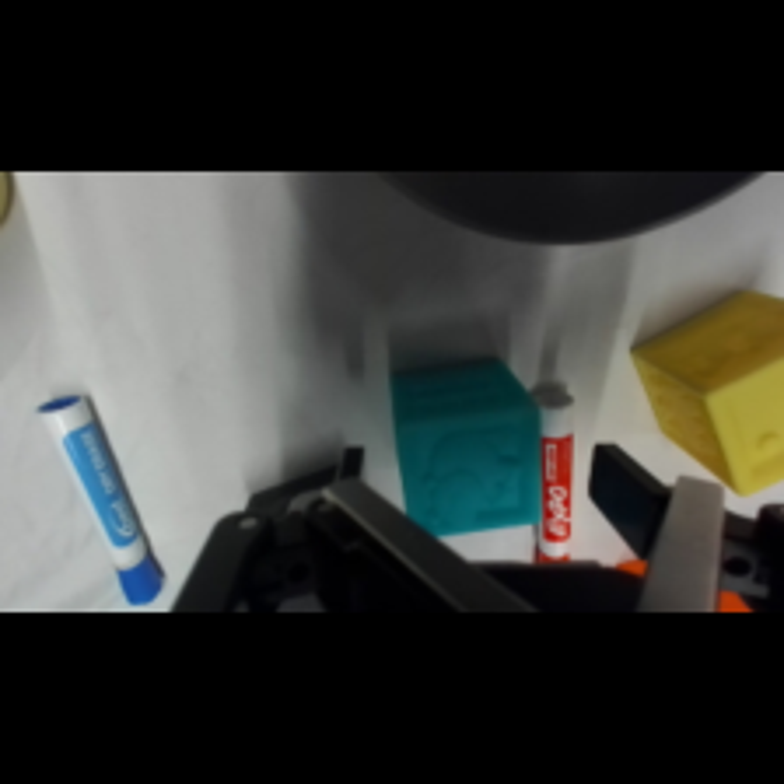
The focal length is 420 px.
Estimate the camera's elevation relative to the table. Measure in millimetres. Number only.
193

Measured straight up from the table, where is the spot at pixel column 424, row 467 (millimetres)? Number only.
50

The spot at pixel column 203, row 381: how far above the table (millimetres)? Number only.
0

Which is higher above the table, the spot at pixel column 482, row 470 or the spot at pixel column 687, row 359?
spot at pixel column 482, row 470

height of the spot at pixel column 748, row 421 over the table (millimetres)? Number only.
51

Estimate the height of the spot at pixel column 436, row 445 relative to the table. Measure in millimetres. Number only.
50

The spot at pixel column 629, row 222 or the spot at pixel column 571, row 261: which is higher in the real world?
spot at pixel column 629, row 222

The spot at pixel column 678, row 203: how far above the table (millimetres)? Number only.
62

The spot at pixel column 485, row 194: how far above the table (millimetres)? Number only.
42

